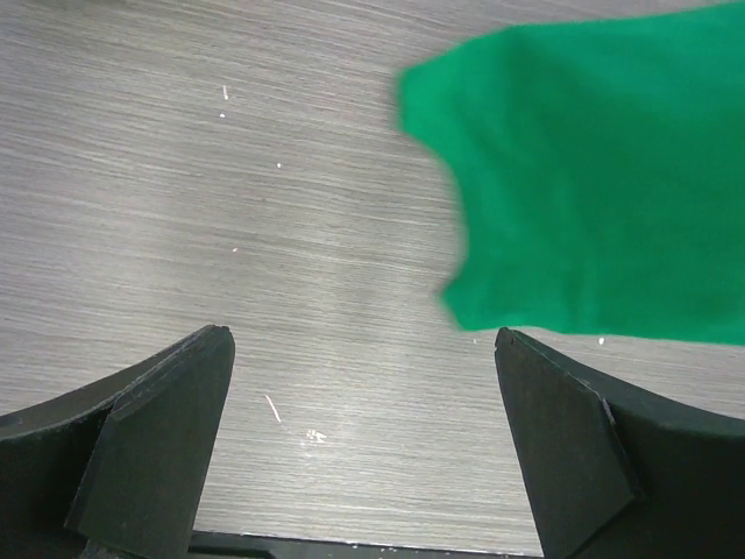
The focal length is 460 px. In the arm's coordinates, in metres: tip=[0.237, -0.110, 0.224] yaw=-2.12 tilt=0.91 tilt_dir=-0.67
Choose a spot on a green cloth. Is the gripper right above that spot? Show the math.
Green cloth: at (588, 139)
Going straight down, the gripper lands at: (324, 310)
Error right in the picture ≈ 0.218 m
Error up in the picture ≈ 0.143 m
Picture right, in the arm's axes = (cos(yaw), sin(yaw)) = (cos(-2.12), sin(-2.12)) = (-0.522, -0.853)
Picture up, in the arm's axes = (-sin(yaw), cos(yaw)) = (0.853, -0.522)
Move = error right × picture right + error up × picture up = 0.218 × (-0.522, -0.853) + 0.143 × (0.853, -0.522) = (0.008, -0.261) m
New position = tip + move = (0.237, -0.110) + (0.008, -0.261) = (0.245, -0.371) m
Length of the move = √(0.008² + (-0.261)²) = 0.261 m
Lined up (within 0.02 m)? 0.261 ≥ 0.02, so no
